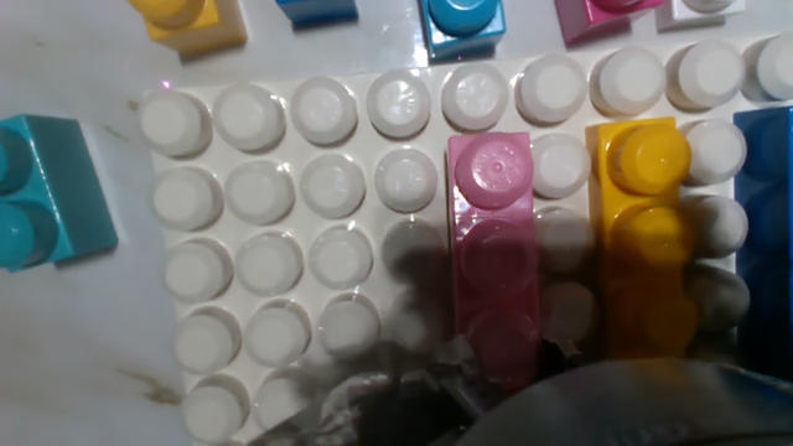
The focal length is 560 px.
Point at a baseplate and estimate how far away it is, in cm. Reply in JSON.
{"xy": [367, 146], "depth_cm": 24.6}
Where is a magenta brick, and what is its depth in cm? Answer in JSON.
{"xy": [599, 24], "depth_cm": 23.0}
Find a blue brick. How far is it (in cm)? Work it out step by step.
Pixel: (56, 223)
Opposite edges: (58, 119), (58, 260)
Size in pixels = 260 - 119 = 141 px
Physical size: about 6.5 cm
Distance from the camera = focal length * physical size / size in pixels = 560 * 6.5 / 141 = 25.8 cm
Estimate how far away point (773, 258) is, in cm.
22.6
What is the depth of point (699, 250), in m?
0.239
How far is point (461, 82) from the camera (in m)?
0.228
